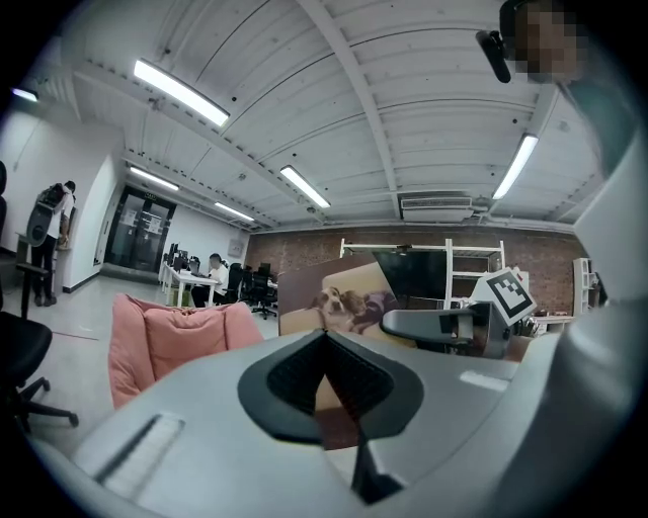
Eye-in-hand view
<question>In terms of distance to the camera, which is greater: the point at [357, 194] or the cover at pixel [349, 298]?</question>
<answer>point at [357, 194]</answer>
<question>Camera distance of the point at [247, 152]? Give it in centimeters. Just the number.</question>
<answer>219.0</answer>
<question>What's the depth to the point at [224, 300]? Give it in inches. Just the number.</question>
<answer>104.0</answer>
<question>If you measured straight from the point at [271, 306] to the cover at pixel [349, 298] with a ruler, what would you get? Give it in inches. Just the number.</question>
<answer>176.7</answer>
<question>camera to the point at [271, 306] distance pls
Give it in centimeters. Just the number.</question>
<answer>418.8</answer>
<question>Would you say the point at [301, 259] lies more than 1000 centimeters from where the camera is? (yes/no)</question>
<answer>no</answer>
